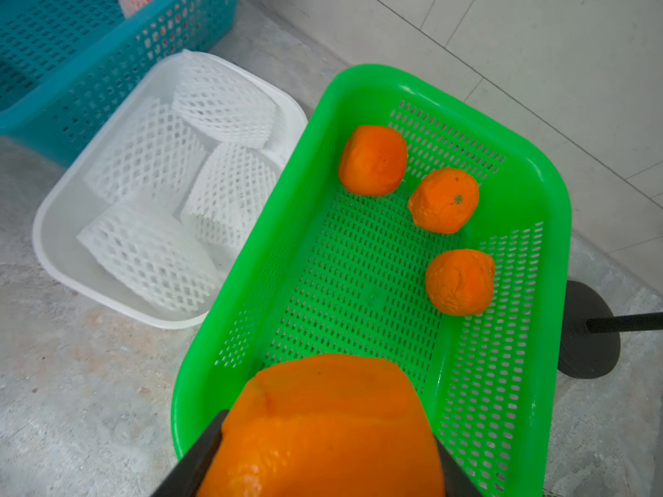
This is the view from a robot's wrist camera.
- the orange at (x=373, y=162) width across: 2.7 inches
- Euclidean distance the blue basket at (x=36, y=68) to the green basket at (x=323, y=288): 15.8 inches
